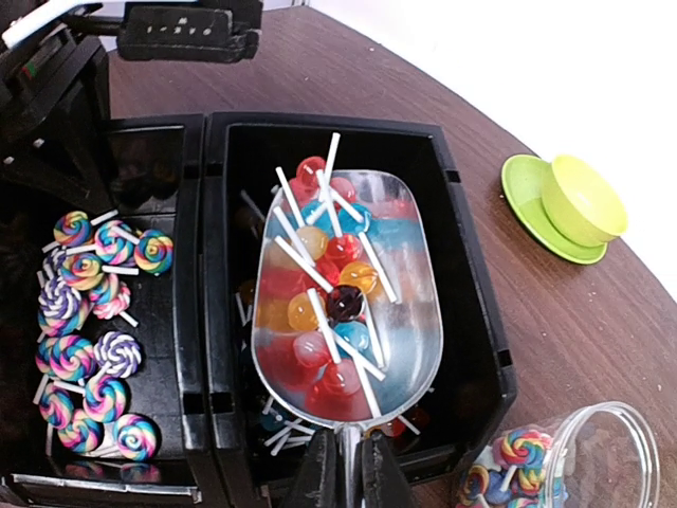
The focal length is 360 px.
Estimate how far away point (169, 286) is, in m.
0.19
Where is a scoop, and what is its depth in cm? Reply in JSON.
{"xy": [313, 385], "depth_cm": 10.0}
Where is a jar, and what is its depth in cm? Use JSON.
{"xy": [590, 457], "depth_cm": 13.4}
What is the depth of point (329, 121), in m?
0.17
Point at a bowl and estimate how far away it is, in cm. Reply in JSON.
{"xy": [588, 221], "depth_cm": 28.5}
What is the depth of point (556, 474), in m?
0.12
